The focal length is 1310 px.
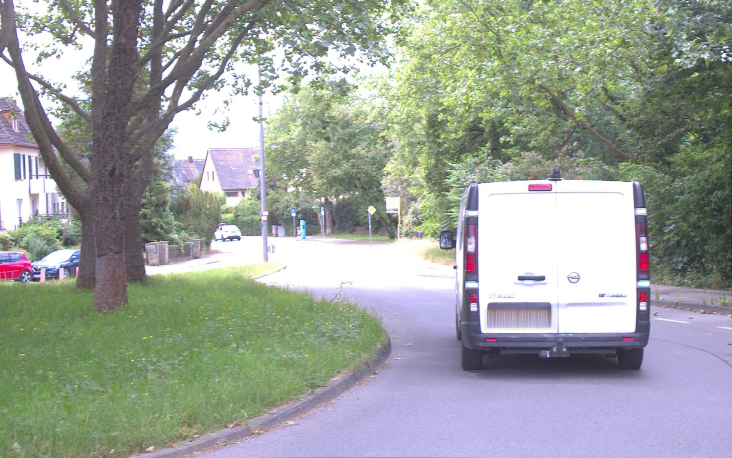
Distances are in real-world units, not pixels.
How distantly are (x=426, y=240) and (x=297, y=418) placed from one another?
57747mm

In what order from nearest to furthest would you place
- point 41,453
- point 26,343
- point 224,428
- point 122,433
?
1. point 41,453
2. point 122,433
3. point 224,428
4. point 26,343

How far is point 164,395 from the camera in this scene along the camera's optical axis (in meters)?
9.77

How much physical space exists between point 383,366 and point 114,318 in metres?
5.00

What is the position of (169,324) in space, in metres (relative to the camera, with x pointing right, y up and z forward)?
(-2.36, -1.21, 15.84)

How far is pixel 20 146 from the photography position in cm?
7937

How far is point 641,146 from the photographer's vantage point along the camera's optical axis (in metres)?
36.0

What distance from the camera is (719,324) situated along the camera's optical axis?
19.7m

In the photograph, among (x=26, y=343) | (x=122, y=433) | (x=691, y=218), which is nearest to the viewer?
(x=122, y=433)

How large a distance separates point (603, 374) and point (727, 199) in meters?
14.7

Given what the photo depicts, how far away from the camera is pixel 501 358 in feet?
42.0

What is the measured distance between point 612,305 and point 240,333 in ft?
14.7

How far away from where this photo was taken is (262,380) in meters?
10.5

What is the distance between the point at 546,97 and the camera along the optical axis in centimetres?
3805

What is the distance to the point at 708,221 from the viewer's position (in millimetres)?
27766

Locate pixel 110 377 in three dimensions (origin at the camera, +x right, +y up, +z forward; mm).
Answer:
(-2114, -1271, 10904)

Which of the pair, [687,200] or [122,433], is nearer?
[122,433]

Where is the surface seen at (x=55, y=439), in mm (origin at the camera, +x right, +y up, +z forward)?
(-1834, -1271, 7781)

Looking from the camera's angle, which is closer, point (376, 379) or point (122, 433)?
point (122, 433)

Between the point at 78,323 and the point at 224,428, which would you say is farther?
the point at 78,323

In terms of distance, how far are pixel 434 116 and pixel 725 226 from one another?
2274cm

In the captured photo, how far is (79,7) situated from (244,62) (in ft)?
14.1

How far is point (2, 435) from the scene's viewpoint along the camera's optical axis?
7.57 metres
